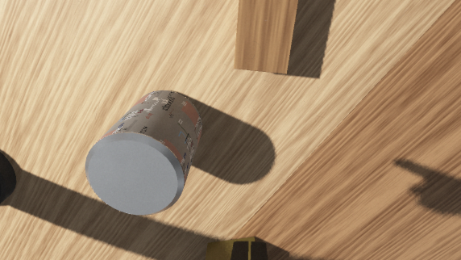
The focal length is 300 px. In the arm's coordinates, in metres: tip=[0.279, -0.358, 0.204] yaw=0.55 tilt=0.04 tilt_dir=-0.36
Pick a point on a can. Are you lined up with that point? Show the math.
Can: at (146, 154)
Where the gripper would land: (248, 93)
Offset right in the picture ≈ -0.073 m
Offset up in the picture ≈ -0.013 m
Picture right, in the arm's axes = (cos(yaw), sin(yaw)) = (cos(0.55), sin(0.55)) = (0.853, 0.523)
Picture up, in the arm's axes = (-sin(yaw), cos(yaw)) = (-0.523, 0.853)
Move = offset right * picture right + offset up * picture up = -0.073 * (0.853, 0.523) + (-0.013) * (-0.523, 0.853) = (-0.055, -0.049) m
New position = tip + move = (0.279, -0.358) + (-0.055, -0.049) = (0.224, -0.407) m
Distance to move = sqrt((-0.055)^2 + (-0.049)^2) = 0.074 m
Lined up (within 0.02 m)? 0.074 >= 0.02, so no
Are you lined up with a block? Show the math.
Block: at (267, 8)
Where the gripper would land: (248, 93)
Offset right in the picture ≈ 0.012 m
Offset up in the picture ≈ 0.082 m
Picture right, in the arm's axes = (cos(yaw), sin(yaw)) = (cos(0.55), sin(0.55)) = (0.853, 0.523)
Picture up, in the arm's axes = (-sin(yaw), cos(yaw)) = (-0.523, 0.853)
Move = offset right * picture right + offset up * picture up = 0.012 * (0.853, 0.523) + 0.082 * (-0.523, 0.853) = (-0.033, 0.076) m
New position = tip + move = (0.279, -0.358) + (-0.033, 0.076) = (0.246, -0.282) m
Distance to move = sqrt((-0.033)^2 + 0.076^2) = 0.083 m
Lined up (within 0.02 m)? 0.083 >= 0.02, so no
